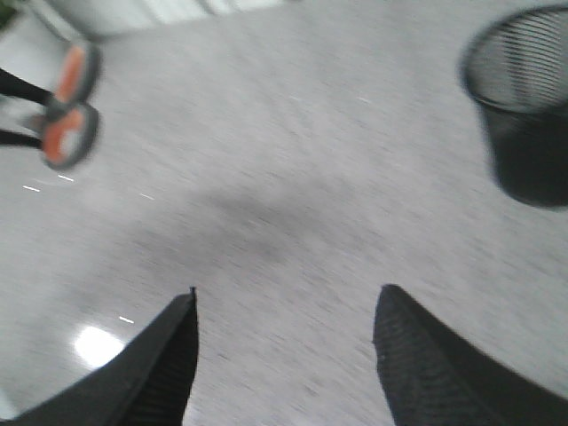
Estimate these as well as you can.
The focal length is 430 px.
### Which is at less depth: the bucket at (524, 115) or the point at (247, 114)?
the bucket at (524, 115)

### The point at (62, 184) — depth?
68.9 cm

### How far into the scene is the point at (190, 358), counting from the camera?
10.2 cm

